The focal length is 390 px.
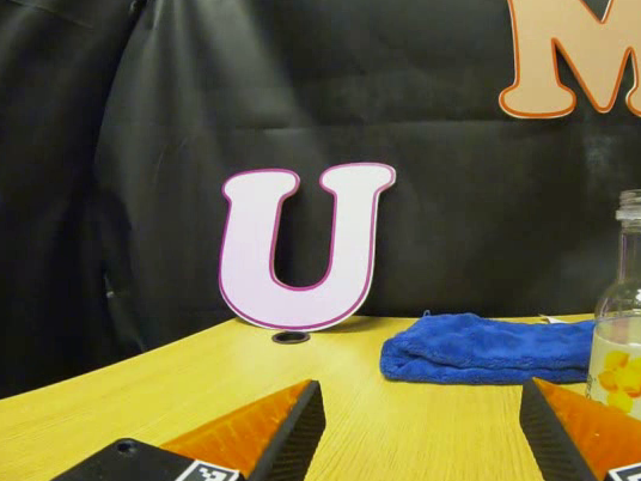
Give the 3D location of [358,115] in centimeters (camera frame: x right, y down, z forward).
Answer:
(5.8, -24.9, 64.2)

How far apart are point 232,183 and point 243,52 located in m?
0.33

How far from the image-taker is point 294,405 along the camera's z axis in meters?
0.13

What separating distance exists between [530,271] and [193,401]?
535 mm

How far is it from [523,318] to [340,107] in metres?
0.53

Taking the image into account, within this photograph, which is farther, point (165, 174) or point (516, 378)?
point (165, 174)

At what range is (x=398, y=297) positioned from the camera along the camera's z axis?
2.089ft

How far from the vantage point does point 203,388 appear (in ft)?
1.24

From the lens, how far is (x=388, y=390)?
1.142 feet

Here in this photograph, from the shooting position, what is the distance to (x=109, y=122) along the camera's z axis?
0.83 meters

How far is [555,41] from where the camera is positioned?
1.561 feet

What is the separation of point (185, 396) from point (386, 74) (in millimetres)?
626

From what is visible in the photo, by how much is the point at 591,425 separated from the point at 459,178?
548mm

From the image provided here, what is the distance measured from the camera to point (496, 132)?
548mm

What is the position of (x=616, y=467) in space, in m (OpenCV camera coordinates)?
(0.070, 0.073, 0.062)

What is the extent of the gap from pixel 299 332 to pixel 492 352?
12.75 inches

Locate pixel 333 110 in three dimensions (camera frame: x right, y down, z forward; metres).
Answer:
(0.013, -0.265, 0.661)

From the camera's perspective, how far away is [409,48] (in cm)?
58.9

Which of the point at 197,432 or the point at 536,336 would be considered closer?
the point at 197,432

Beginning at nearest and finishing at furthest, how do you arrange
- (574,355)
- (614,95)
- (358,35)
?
(574,355) → (614,95) → (358,35)

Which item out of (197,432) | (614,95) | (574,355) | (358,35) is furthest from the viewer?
(358,35)

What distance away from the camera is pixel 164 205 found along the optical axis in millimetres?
815

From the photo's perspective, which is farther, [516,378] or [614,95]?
[614,95]
